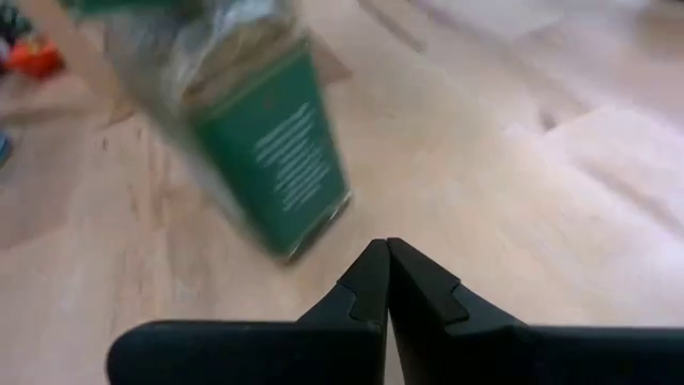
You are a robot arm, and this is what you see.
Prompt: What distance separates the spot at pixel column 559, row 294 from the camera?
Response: ~4.2 inches

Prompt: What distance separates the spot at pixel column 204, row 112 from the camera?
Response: ~3.0 inches

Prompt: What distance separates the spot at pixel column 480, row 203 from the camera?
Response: ~5.3 inches

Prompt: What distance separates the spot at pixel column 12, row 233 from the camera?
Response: ~6.8 inches

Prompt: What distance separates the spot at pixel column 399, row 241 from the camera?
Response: ~4.1 inches

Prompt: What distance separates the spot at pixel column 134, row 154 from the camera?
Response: ~7.9 inches

